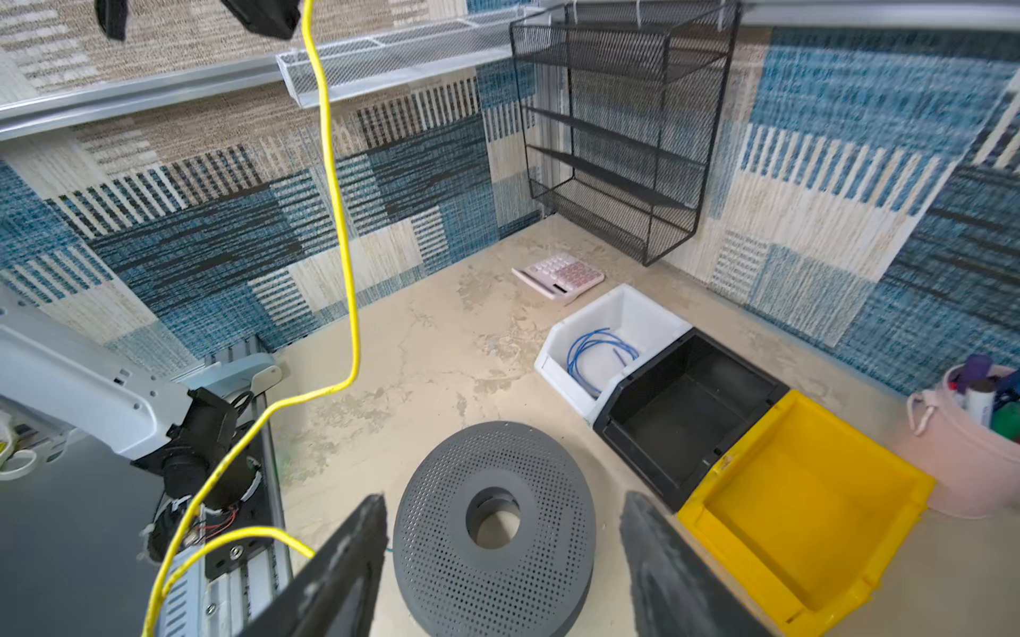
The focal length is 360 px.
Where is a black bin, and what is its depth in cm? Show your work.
Position in the image: (678, 412)
Opposite edges: (631, 466), (734, 354)
Apparent size = √((734 − 631)² + (466 − 354)²) = 152 px
True size ≈ 18.4 cm
Depth = focal length × true size / apparent size = 360 × 18.4 / 152 = 43.6 cm
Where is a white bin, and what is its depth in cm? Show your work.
Position in the image: (646, 326)
Opposite edges: (556, 390), (650, 300)
Apparent size = √((650 − 556)² + (390 − 300)²) = 130 px
True size ≈ 18.8 cm
Depth = focal length × true size / apparent size = 360 × 18.8 / 130 = 52.1 cm
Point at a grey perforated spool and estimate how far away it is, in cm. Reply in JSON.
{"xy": [515, 589], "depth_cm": 31.1}
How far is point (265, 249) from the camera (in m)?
0.654
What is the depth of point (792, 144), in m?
0.476
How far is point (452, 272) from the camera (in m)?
0.778
